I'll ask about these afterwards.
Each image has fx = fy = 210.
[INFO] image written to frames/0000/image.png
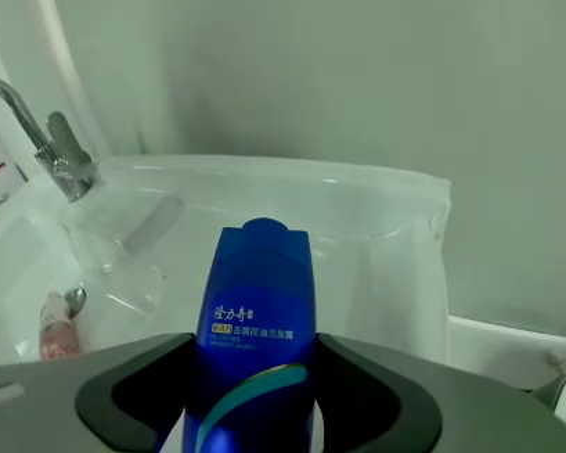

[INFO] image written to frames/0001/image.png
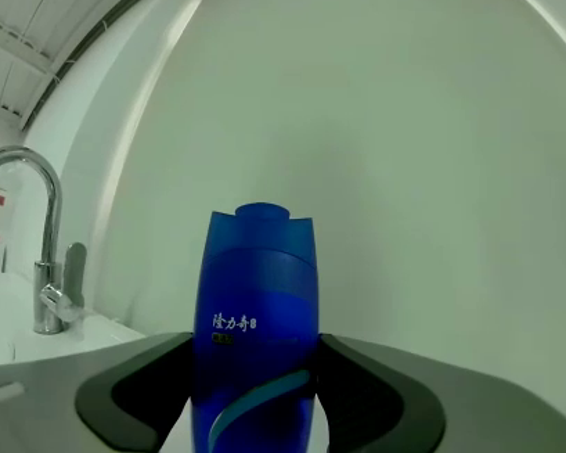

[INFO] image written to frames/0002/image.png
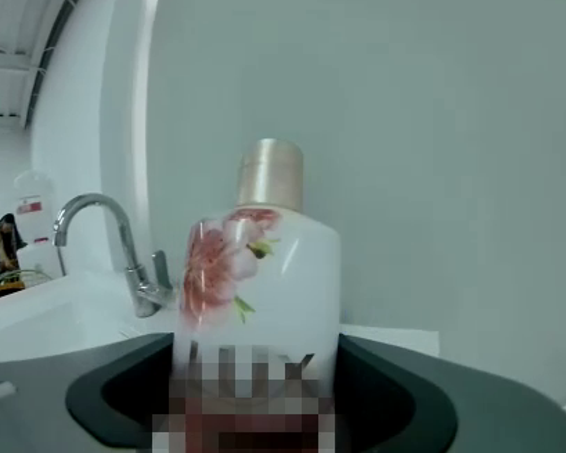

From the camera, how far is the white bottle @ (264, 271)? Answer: I'd say 6.7 cm.
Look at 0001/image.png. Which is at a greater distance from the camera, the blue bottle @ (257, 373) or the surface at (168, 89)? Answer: That would be the surface at (168, 89).
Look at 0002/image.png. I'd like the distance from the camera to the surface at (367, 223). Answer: 37.2 cm from the camera.
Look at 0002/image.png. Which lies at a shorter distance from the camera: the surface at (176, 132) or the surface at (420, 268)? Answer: The surface at (420, 268) is nearer the lens.
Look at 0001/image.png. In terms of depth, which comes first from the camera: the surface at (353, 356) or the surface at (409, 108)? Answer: That's the surface at (353, 356).
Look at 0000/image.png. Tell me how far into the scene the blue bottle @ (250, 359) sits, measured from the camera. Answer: Roughly 6.9 cm.
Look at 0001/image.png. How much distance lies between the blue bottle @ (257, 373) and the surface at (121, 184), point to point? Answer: That's roughly 66.2 cm.
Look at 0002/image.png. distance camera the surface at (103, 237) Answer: Close to 50.1 cm.
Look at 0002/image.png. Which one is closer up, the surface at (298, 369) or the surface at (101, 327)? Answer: The surface at (298, 369) is nearer the lens.
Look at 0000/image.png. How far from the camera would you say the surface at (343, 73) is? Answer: It's 22.4 cm away.
